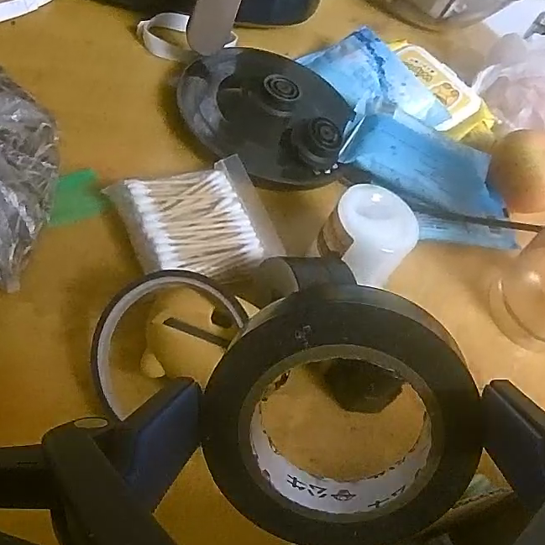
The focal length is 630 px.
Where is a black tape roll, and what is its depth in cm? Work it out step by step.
Position in the image: (378, 327)
Opposite edges: (201, 418), (479, 418)
Span in pixels = 479 - 201 = 278 px
Actual span ≈ 6.2 cm
Depth = focal length × actual span / span in pixels = 630 × 6.2 / 278 = 14.1 cm
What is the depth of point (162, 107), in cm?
37.0
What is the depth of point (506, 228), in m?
0.399
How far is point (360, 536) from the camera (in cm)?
13.7
